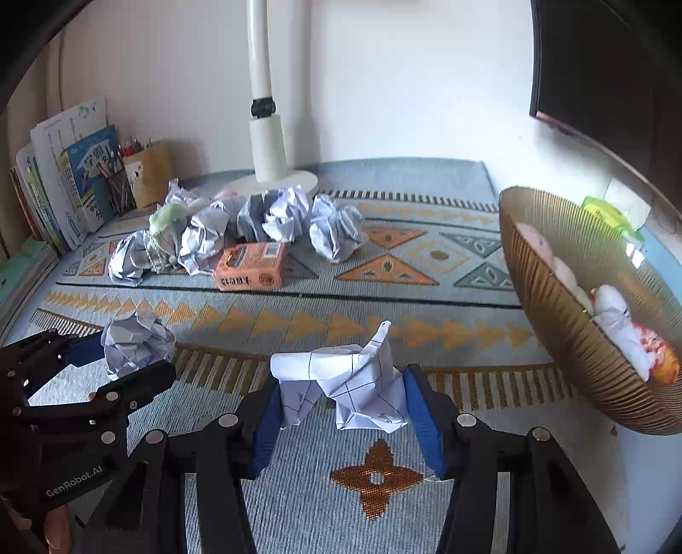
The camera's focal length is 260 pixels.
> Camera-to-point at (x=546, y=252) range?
13.4 centimeters
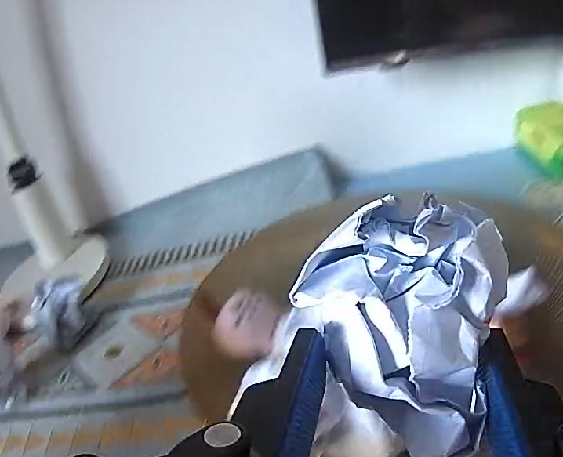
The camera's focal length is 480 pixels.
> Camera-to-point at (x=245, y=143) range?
56.3 centimeters
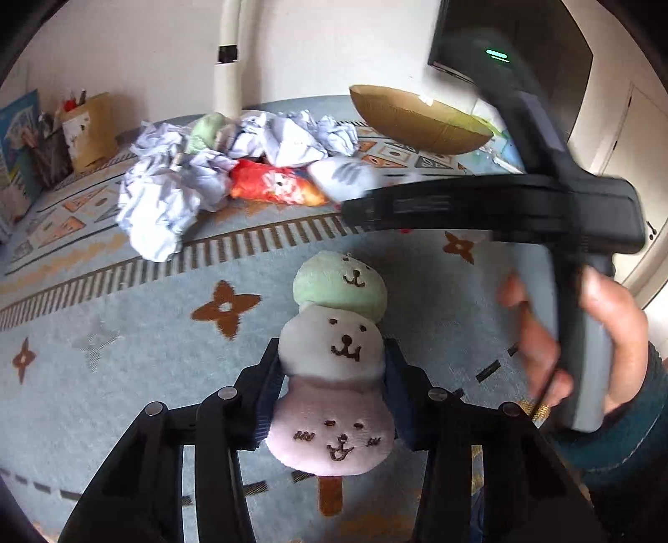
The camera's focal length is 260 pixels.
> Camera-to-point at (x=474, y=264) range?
20.2 centimeters
